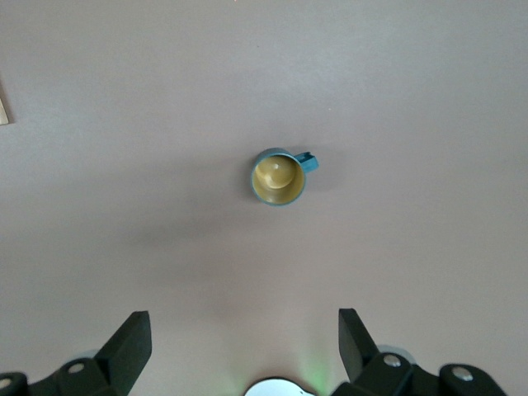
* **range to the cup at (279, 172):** 562 mm.
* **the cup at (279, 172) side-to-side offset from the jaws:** 38 mm to the right.
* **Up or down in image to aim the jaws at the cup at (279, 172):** Up.
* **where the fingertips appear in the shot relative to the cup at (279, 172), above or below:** Below.
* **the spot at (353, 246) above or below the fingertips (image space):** Above.
